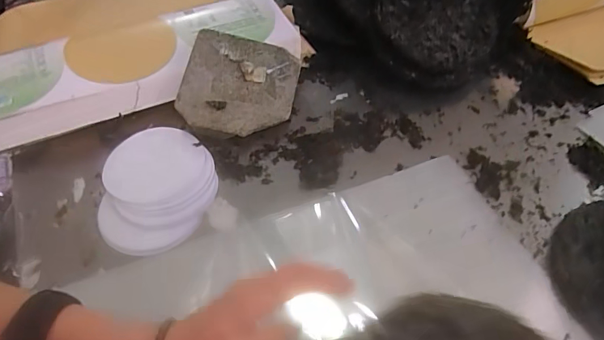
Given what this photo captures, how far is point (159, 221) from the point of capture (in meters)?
0.49

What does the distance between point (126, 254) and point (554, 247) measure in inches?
18.98

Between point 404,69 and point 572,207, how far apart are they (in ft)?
0.92

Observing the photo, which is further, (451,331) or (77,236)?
(77,236)

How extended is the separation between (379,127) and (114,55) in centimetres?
46.1

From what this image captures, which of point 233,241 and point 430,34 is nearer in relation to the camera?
point 233,241

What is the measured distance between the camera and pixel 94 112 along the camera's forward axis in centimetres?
55.3

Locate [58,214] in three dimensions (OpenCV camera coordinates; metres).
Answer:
(-0.289, 0.053, 0.503)

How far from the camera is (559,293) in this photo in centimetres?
44.8

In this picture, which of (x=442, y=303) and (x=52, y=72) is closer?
(x=442, y=303)

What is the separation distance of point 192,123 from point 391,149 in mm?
265

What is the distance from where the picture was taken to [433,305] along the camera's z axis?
0.874 feet

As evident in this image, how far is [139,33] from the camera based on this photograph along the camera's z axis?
0.67m

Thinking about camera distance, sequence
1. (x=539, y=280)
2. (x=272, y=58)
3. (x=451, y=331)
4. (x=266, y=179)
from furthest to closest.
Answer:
1. (x=272, y=58)
2. (x=266, y=179)
3. (x=539, y=280)
4. (x=451, y=331)

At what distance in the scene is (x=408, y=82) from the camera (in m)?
0.62

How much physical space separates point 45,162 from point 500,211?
0.57 meters

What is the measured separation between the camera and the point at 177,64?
1.987 feet

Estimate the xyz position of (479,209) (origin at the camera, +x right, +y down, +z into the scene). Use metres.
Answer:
(0.213, 0.047, 0.512)

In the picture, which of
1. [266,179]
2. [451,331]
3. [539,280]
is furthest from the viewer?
[266,179]

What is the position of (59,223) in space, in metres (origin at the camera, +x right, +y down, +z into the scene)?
(-0.284, 0.063, 0.498)

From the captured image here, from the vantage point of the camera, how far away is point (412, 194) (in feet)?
1.71

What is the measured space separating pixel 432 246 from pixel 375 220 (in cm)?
6.8

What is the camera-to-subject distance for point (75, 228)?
0.49 meters
